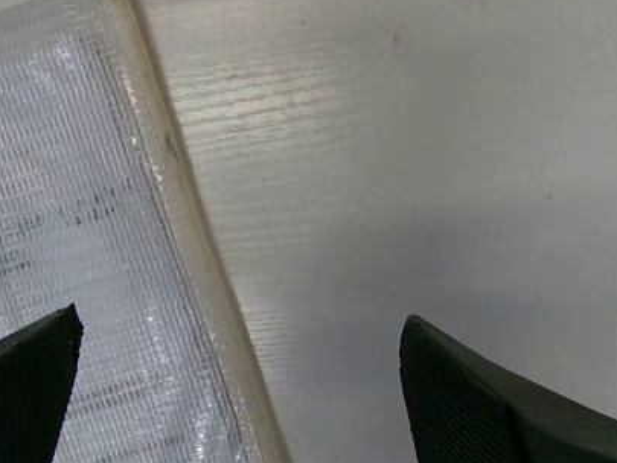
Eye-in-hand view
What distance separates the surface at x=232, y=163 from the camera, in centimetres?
It's roughly 24.7 centimetres from the lens.
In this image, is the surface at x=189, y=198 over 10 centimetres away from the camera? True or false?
True.
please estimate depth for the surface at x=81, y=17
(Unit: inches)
I'd estimate 9.3 inches.
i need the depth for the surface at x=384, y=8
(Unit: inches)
It's about 9.5 inches away.
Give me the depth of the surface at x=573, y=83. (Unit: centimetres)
Roughly 24.2 centimetres from the viewpoint.
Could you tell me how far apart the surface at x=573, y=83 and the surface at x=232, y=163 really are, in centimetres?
Somewhere around 13.8 centimetres.
